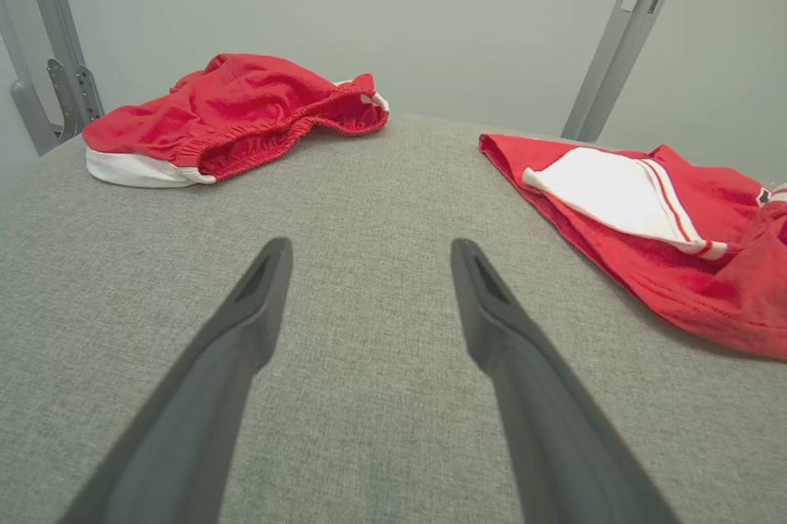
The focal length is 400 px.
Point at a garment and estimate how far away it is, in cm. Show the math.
Pixel: (242, 107)
Edge pixels: (86, 160), (330, 82)
Size in the image = sqrt((330 - 86)^2 + (160 - 82)^2) = 256 px
Actual size: about 20.5 cm
Distance = focal length * actual size / size in the image = 400 * 20.5 / 256 = 32.0 cm
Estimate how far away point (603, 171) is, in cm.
31.3
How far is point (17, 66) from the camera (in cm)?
63.4
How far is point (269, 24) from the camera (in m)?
0.653
